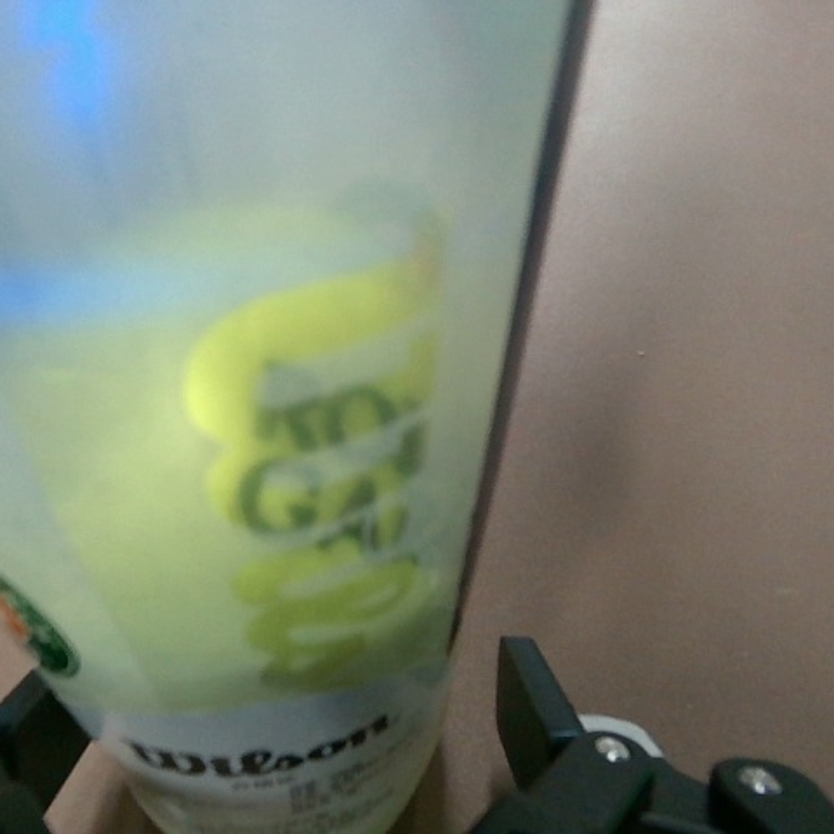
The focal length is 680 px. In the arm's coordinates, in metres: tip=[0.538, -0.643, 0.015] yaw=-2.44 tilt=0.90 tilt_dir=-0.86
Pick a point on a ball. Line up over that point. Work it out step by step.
Ball: pixel (158, 433)
Where the gripper would land: (302, 679)
Gap right in the picture ≈ -0.007 m
Gap up in the picture ≈ -0.025 m, ignoring height (the point only appears above the landing spot because of the viewpoint)
Picture right, in the arm's axes = (cos(yaw), sin(yaw)) = (cos(-2.44), sin(-2.44)) = (-0.764, -0.645)
Picture up, in the arm's axes = (-sin(yaw), cos(yaw)) = (0.645, -0.764)
Move = gap right × picture right + gap up × picture up = -0.007 × (-0.764, -0.645) + (-0.025) × (0.645, -0.764) = (-0.011, 0.024) m
Target = tip + move = (0.538, -0.643) + (-0.011, 0.024) = (0.527, -0.619) m
Distance to move = √((-0.011)² + 0.024²) = 0.026 m
Lined up before the move (within 0.02 m)? 0.026 ≥ 0.02, so no
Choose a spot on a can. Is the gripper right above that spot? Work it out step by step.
Can: pixel (216, 400)
Where the gripper would land: (302, 679)
Gap right in the picture ≈ -0.001 m
Gap up in the picture ≈ -0.023 m, ignoring height (the point only appears above the landing spot because of the viewpoint)
Picture right, in the arm's axes = (cos(yaw), sin(yaw)) = (cos(-2.44), sin(-2.44)) = (-0.764, -0.645)
Picture up, in the arm's axes = (-sin(yaw), cos(yaw)) = (0.645, -0.764)
Move = gap right × picture right + gap up × picture up = -0.001 × (-0.764, -0.645) + (-0.023) × (0.645, -0.764) = (-0.014, 0.018) m
Target = tip + move = (0.538, -0.643) + (-0.014, 0.018) = (0.524, -0.625) m
Distance to move = √((-0.014)² + 0.018²) = 0.023 m
Lined up (within 0.02 m)? 0.023 ≥ 0.02, so no
